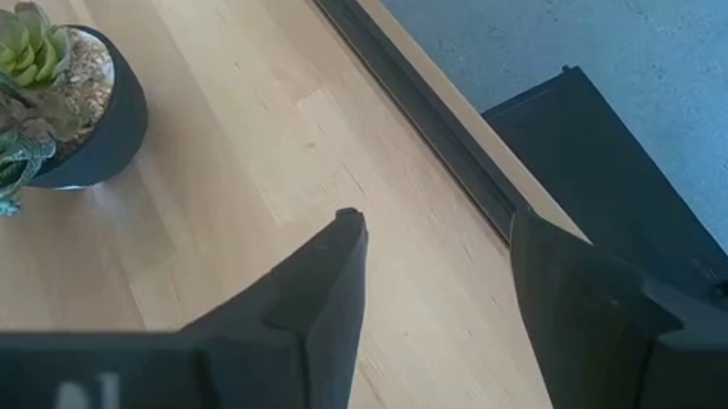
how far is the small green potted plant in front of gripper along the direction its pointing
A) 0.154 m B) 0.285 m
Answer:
A
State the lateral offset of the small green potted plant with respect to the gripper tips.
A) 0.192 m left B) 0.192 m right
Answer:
A
